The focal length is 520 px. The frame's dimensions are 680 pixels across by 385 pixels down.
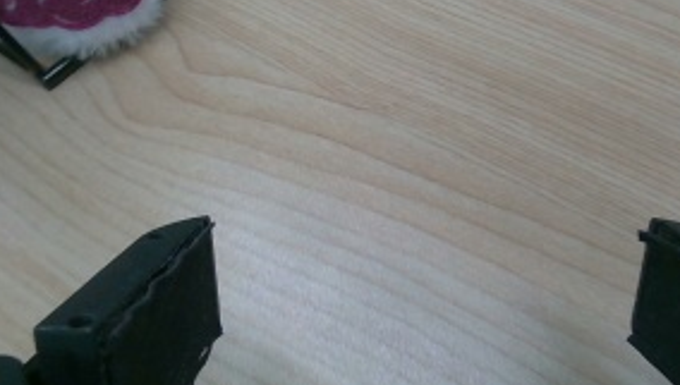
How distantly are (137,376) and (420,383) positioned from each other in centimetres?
6.7

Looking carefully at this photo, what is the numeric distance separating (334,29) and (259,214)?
71 millimetres

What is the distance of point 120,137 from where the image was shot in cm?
16.0

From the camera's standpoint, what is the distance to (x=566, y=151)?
140 mm

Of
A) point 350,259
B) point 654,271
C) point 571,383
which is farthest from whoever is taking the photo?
point 350,259

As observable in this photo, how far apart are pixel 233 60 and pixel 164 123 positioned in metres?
0.03

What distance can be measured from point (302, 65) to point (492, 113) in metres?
0.06

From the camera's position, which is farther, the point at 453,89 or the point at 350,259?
the point at 453,89

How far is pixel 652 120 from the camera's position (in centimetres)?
14.2

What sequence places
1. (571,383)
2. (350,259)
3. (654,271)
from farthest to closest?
(350,259)
(571,383)
(654,271)

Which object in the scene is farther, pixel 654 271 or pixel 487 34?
pixel 487 34

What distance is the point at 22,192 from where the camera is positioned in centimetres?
15.4

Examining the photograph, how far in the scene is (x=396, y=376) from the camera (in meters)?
0.12

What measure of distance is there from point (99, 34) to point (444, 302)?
136 millimetres

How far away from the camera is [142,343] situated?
70mm

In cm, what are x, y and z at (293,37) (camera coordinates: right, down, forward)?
(-1.5, -5.1, 17.4)

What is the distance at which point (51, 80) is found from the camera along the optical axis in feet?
0.57

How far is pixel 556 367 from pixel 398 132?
0.245 feet

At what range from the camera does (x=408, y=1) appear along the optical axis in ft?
0.58

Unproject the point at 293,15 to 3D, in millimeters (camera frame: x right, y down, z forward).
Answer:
(-15, -60, 179)

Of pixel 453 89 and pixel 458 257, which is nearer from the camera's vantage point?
pixel 458 257

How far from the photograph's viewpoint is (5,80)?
0.586 ft

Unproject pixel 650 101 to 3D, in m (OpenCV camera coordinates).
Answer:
(0.090, -0.027, 0.145)
